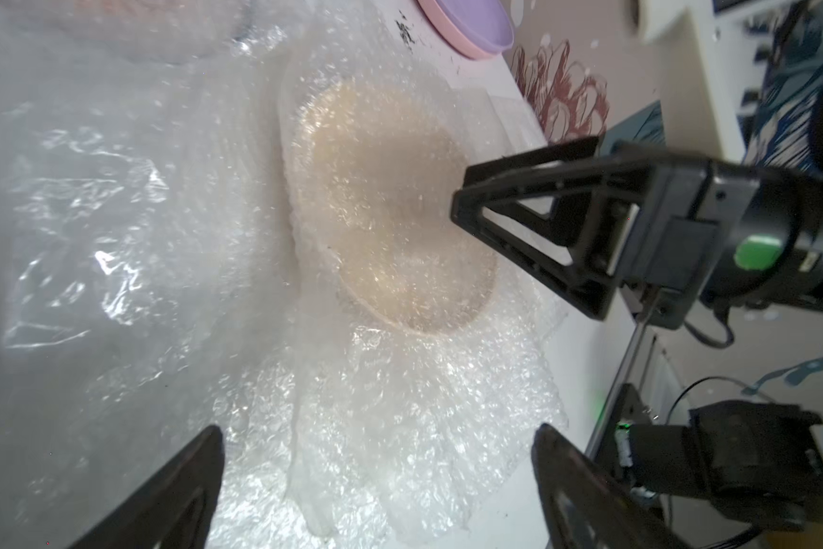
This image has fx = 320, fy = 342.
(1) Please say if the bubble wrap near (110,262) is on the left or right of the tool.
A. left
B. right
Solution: A.
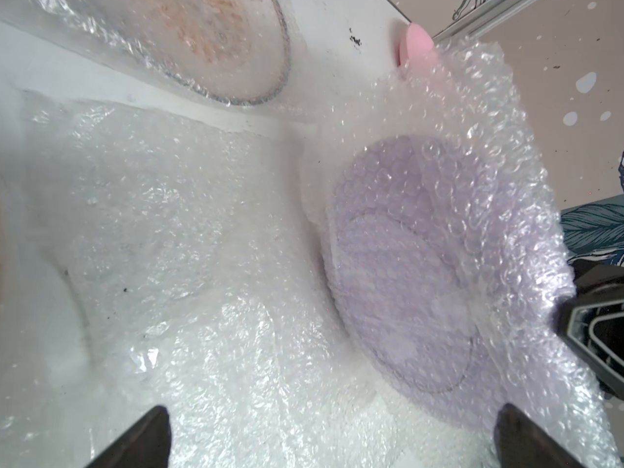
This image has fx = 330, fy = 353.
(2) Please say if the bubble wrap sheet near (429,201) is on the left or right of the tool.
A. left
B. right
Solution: B.
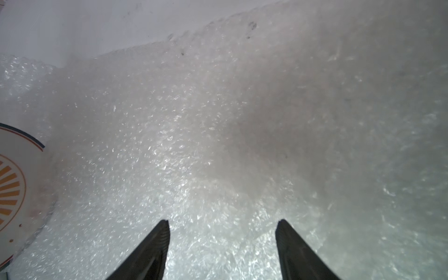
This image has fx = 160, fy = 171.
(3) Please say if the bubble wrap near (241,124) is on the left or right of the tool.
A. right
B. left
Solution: A.
